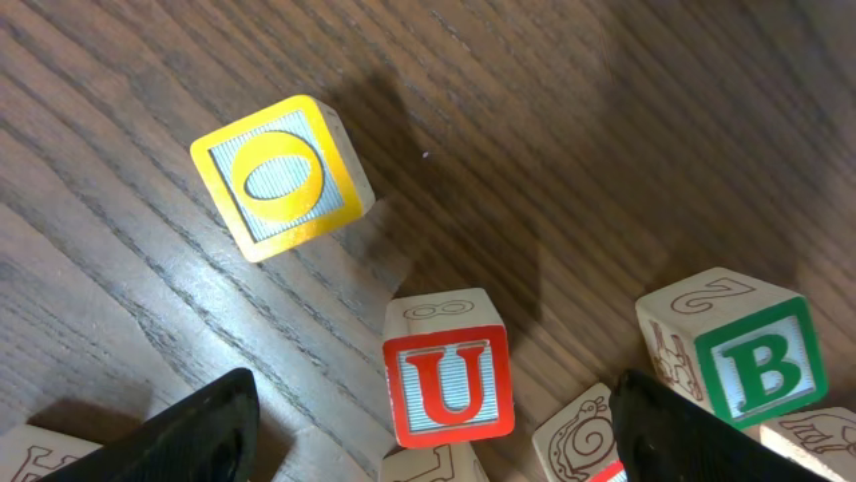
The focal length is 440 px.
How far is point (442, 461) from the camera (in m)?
0.128
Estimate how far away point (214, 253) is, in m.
0.128
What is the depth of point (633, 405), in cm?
8.1
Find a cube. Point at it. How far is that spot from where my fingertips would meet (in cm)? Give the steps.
Where the fingertips would meet: at (426, 395), depth ≈ 9.5 cm
Cube: at (277, 161), depth ≈ 9.5 cm
Ahead = object depth - fingertip depth = 9.5 - 9.5 = 0.0 cm
Right of the fingertips ≈ -3.3 cm
Down from the fingertips ≈ -5.1 cm
Distance = sqrt(ahead^2 + right^2 + down^2) = sqrt(0.0^2 + (-3.3)^2 + (-5.1)^2) = 6.1 cm
